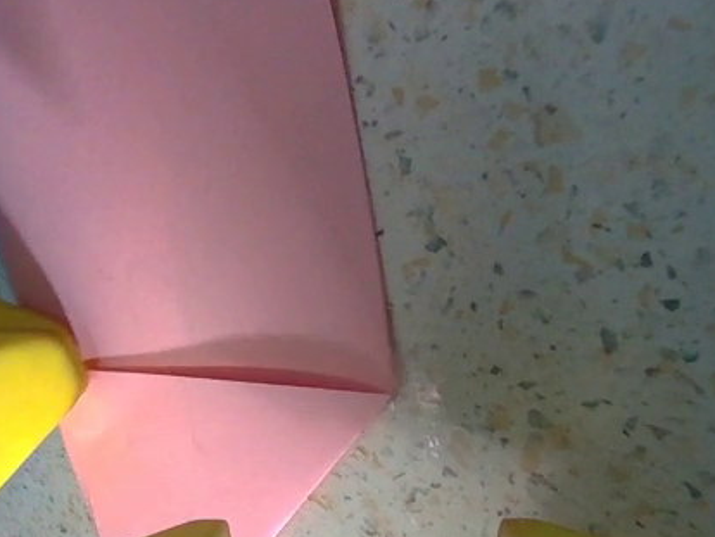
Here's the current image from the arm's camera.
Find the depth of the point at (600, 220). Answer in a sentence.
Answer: The camera is separated from the point at (600, 220) by 80 millimeters.
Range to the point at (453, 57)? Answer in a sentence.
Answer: Measured from the camera, the point at (453, 57) is 87 millimeters away.
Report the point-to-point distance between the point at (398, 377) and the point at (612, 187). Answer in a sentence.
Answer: The Euclidean distance from the point at (398, 377) to the point at (612, 187) measures 44 millimeters.
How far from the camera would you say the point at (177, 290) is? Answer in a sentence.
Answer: The distance from the camera to the point at (177, 290) comes out to 133 millimeters.
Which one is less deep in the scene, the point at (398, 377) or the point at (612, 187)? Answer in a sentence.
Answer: Between the point at (398, 377) and the point at (612, 187), the one that comes first in depth is the point at (612, 187).
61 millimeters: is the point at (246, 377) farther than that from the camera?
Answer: yes
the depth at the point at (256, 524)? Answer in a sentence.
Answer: The point at (256, 524) has a depth from the camera of 137 millimeters.
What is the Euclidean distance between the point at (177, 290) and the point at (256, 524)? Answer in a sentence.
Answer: From the point at (177, 290) to the point at (256, 524) it is 51 millimeters.
